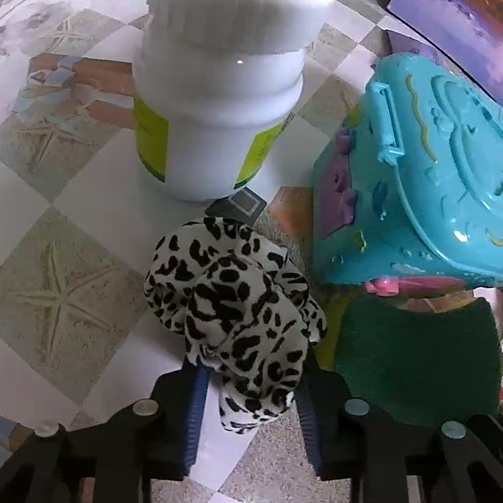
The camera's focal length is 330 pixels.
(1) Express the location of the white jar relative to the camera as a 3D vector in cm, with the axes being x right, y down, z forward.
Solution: (-0.2, -5.5, 5.5)
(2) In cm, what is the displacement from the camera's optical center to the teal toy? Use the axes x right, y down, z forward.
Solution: (4.5, -1.5, 7.2)
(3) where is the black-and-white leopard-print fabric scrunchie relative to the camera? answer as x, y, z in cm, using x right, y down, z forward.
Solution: (-0.8, 0.6, 9.4)
